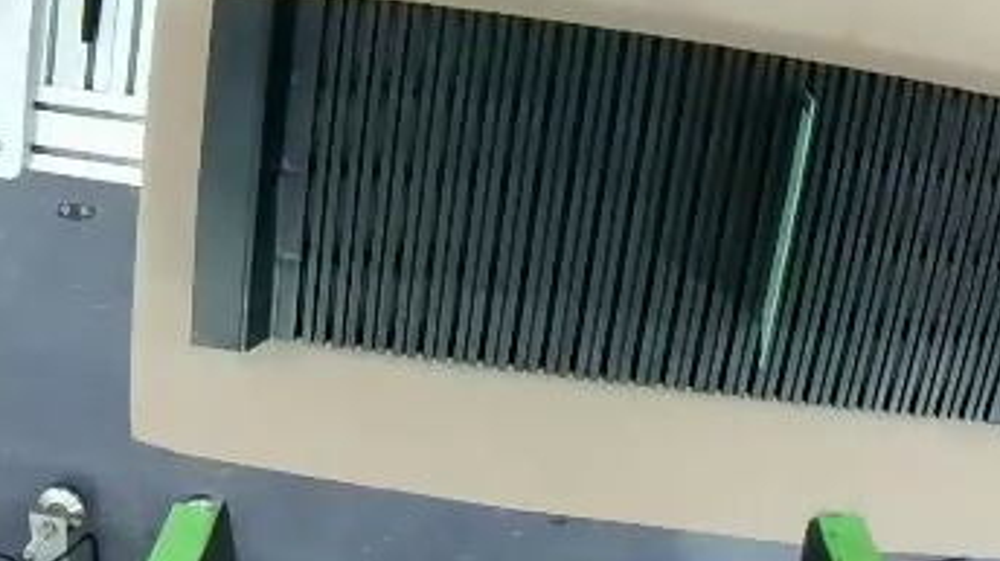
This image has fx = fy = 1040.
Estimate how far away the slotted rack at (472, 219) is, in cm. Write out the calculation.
Actual span ≈ 17.5 cm
Edge pixels: (647, 384), (686, 43)
Span in the image = sqrt((686 - 647)^2 + (384 - 43)^2) = 343 px
Distance from the camera = focal length * actual span / span in the image = 1040 * 17.5 / 343 = 53.1 cm
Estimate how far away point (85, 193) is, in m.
1.438
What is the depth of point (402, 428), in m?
0.560
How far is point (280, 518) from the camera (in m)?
1.572
